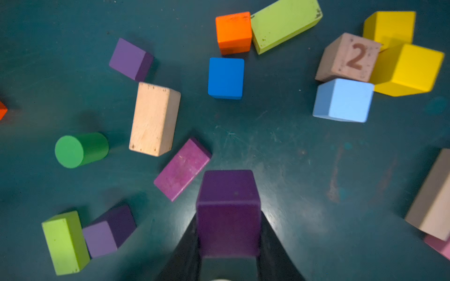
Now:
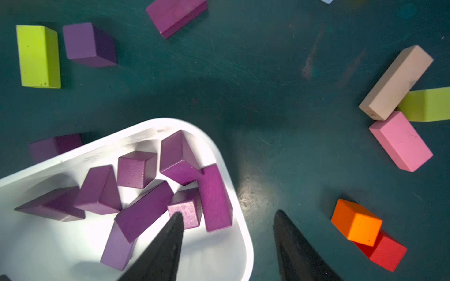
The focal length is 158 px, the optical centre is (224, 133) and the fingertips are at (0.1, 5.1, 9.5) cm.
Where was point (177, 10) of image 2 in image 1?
[183, 177]
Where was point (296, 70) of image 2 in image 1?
[321, 195]
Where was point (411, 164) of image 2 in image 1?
out of view
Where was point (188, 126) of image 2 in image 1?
out of view
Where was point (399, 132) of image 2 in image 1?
out of view
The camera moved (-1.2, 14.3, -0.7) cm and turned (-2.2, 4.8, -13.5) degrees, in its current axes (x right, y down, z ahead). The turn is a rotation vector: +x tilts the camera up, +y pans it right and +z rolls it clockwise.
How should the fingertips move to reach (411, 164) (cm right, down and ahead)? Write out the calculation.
Match in image 1: out of view, so can't triangulate
Depth by eye ≈ 17.5 cm
Right of the camera ≈ 20.7 cm
Down from the camera ≈ 3.2 cm
From the fingertips = (right, down, depth) - fingertips = (20.7, 3.2, 17.5) - (0.1, 5.1, 9.5) = (20.6, -1.9, 8.0) cm
Between the fingers? no
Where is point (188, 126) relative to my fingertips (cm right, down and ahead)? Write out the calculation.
Match in image 1: out of view, so can't triangulate
Depth by eye ≈ 12.3 cm
Right of the camera = (x - centre x) · depth / focal length = (188 - 224) · 12.3 / 158 = -2.8 cm
Down from the camera = (y - centre y) · depth / focal length = (126 - 133) · 12.3 / 158 = -0.5 cm
From the fingertips = (right, down, depth) - fingertips = (-2.8, -0.5, 12.3) - (0.1, 5.1, 9.5) = (-2.9, -5.6, 2.8) cm
Between the fingers? no
